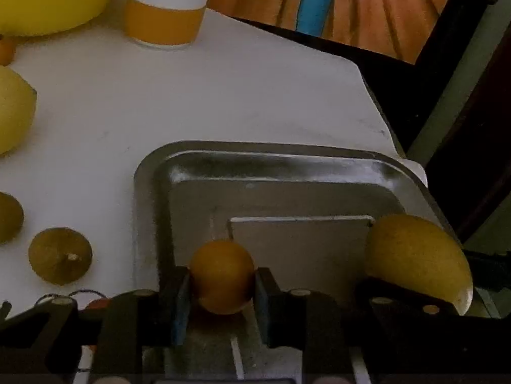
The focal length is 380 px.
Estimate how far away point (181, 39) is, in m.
0.34
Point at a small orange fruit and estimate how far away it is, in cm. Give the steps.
Position in the image: (222, 268)
Edge pixels: (221, 240), (221, 314)
Size in the image = 314 − 240 = 74 px
Physical size ≈ 3.0 cm
Distance from the camera = focal length × physical size / size in the image = 380 × 3.0 / 74 = 15.4 cm
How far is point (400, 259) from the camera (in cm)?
15.4
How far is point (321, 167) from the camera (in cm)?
25.2
